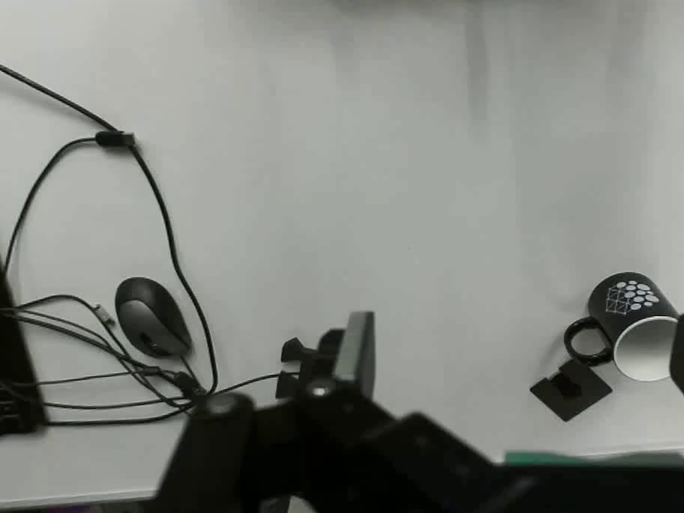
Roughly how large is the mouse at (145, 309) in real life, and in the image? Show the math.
True size ≈ 10.6 cm
Endpoints: (130, 278), (169, 355)
Size in the image = √((169 - 130)² + (355 - 278)²) = 86 px
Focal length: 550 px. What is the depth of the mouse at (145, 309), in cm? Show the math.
Depth = focal length × true size / size in the image = 550 × 10.6 / 86 = 67.8 cm
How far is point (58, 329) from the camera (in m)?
0.712
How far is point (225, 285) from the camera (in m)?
0.679
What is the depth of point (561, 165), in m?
0.597
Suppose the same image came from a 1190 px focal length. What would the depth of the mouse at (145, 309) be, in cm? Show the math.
Depth = focal length × true size / size in the image = 1190 × 10.6 / 86 = 146.7 cm
